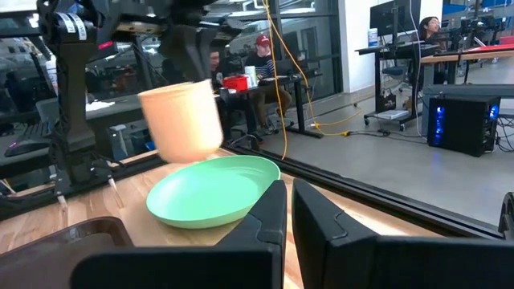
- Give the two-axis move, ignoring depth, that centers the gripper on the green plate at (206, 196). Report lengths in cm.
- 12.5 centimetres left; 23.3 centimetres down.
- Is the gap between the fingertips and the cup at (179, 107) smaller than 9 centimetres?
- Nope.
- Say the depth of the green plate at (206, 196). Report lengths in cm.
- 53.1 centimetres.
